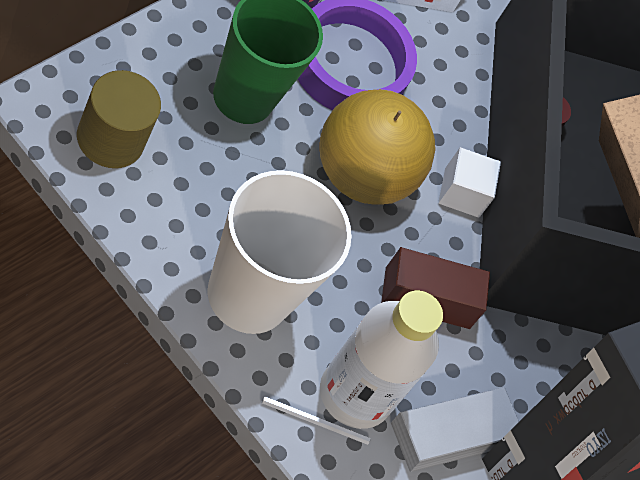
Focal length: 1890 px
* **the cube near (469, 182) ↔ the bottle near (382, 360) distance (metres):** 0.22
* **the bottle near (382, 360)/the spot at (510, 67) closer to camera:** bottle near (382, 360)
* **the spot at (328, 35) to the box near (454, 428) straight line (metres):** 0.34
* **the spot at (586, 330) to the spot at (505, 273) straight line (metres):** 0.10
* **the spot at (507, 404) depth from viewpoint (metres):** 1.33
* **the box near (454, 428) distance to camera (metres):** 1.31
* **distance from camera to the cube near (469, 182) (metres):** 1.40
